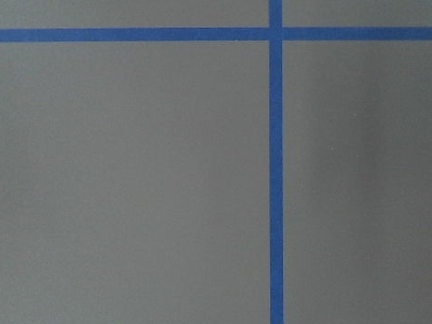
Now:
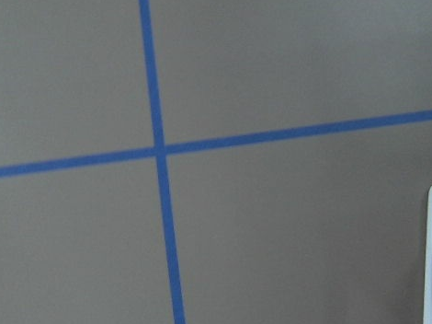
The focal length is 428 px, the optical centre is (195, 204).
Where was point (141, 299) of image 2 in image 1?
[197, 237]
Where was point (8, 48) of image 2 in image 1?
out of view
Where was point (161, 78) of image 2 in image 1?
out of view
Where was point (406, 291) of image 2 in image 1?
out of view
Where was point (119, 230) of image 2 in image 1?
[178, 156]
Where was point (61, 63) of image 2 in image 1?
out of view
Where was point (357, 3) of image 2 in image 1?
out of view
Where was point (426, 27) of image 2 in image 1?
out of view
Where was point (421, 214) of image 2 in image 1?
out of view
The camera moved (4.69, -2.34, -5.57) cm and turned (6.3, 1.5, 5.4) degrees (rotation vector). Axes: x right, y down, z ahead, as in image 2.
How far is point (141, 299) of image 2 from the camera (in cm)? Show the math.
Match in image 1: (197, 237)
Lens distortion: small
Corrected for the turn = (197, 237) rotated by (-6.3, -1.5, -5.4) degrees = (191, 285)
Parallax in x = 191 - 141 = 50 px
Pixels from centre = 191 - 195 = -4 px
Depth = (focal length * move right - pixels from centre * move ahead) / parallax = (428 * 4.69 - (-4) * (-5.57)) / 50 = (2007.32 - 22.28) / 50 = 1985.04 / 50 = 39.7 cm
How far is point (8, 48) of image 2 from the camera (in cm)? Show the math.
Match in image 1: out of view, so can't triangulate
Depth ~ 41.9 cm
